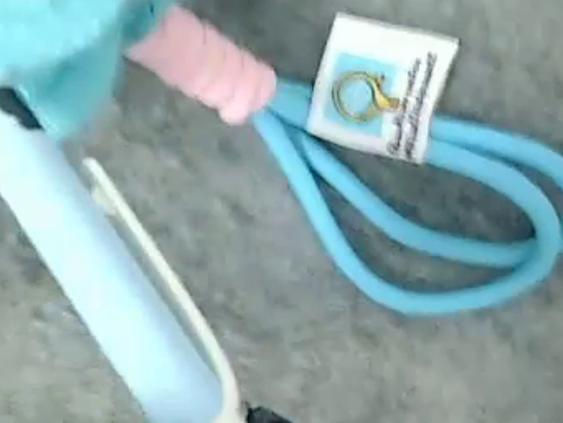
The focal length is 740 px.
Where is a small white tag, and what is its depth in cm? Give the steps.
Location: (382, 73)
Endpoints: (361, 149), (398, 27)
Apparent size = √((398 - 361)² + (149 - 27)²) = 127 px
Real size ≈ 2.9 cm
Depth = focal length · real size / apparent size = 740 · 2.9 / 127 = 16.9 cm
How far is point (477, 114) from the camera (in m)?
0.18
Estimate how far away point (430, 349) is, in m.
0.20
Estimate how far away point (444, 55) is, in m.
0.18
